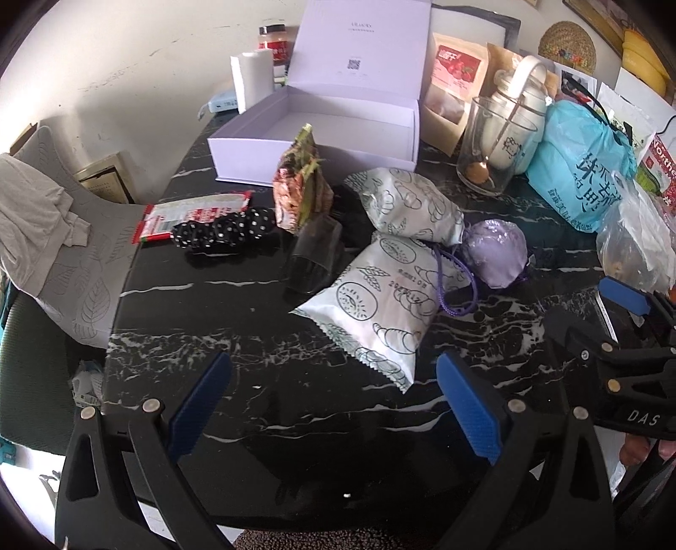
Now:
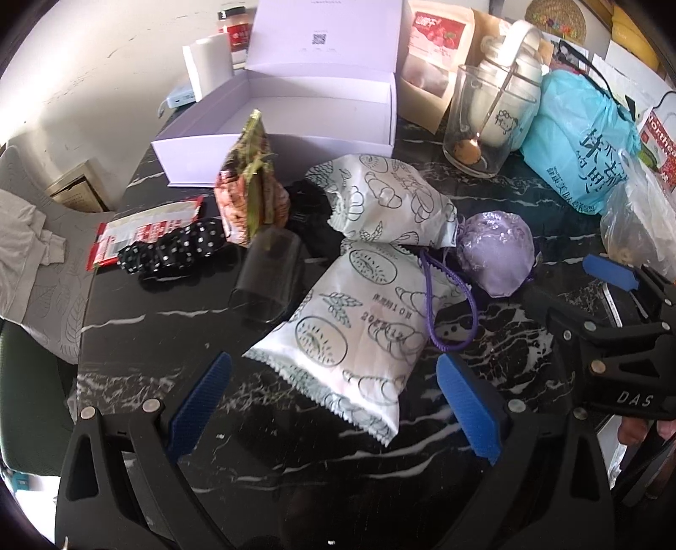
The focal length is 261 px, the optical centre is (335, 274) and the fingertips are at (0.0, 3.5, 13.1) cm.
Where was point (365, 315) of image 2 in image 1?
[392, 283]
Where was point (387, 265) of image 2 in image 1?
[408, 250]
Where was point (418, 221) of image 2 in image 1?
[433, 221]
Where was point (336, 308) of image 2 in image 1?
[369, 277]
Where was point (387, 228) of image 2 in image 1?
[409, 224]
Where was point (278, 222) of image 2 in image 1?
[324, 212]
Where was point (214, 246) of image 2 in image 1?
[265, 230]
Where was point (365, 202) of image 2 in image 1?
[395, 201]
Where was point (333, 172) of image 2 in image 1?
[366, 180]
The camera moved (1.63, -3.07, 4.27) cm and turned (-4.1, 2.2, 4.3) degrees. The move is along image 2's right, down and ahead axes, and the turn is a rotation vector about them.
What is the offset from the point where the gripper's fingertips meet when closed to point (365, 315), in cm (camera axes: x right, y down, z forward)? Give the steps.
In image 1: (392, 283)
Lens distortion: small
With the camera's turn undone = (392, 283) rotated by (4.1, -2.2, -4.3) degrees = (381, 260)
Shift in y = 260 − 315 = -55 px
Pixels from centre = 260 − 274 = -14 px
Depth = (focal length × move down − pixels from centre × move ahead) / shift = (261 × (-3.07) − (-14) × 4.27) / (-55) = (-801.27 − (-59.78)) / (-55) = -741.49 / (-55) = 13.5 cm
Right of the camera = (x − centre x) × depth / focal length = (365 − 335) × 13.5 / 261 = 1.6 cm
Down from the camera = (y − centre y) × depth / focal length = (315 − 274) × 13.5 / 261 = 2.1 cm
Offset = (right, down, depth) − fingertips = (1.6, 2.1, 13.5) − (0.0, 3.5, 13.1) = (1.6, -1.4, 0.4) cm
If I closed now, would that point be between the fingertips? maybe
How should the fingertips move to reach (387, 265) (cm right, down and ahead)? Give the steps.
In image 1: (408, 250)
Lens distortion: small
With the camera's turn undone = (408, 250) rotated by (4.1, -2.2, -4.3) degrees = (395, 226)
Shift in y = 226 − 265 = -39 px
Pixels from centre = 226 − 274 = -48 px
Depth = (focal length × move down − pixels from centre × move ahead) / shift = (261 × (-3.07) − (-48) × 4.27) / (-39) = (-801.27 − (-204.96)) / (-39) = -596.31 / (-39) = 15.3 cm
Right of the camera = (x − centre x) × depth / focal length = (387 − 335) × 15.3 / 261 = 3.0 cm
Down from the camera = (y − centre y) × depth / focal length = (265 − 274) × 15.3 / 261 = -0.5 cm
Offset = (right, down, depth) − fingertips = (3.0, -0.5, 15.3) − (0.0, 3.5, 13.1) = (3.0, -4.0, 2.2) cm
If I closed now, would that point be between the fingertips? no
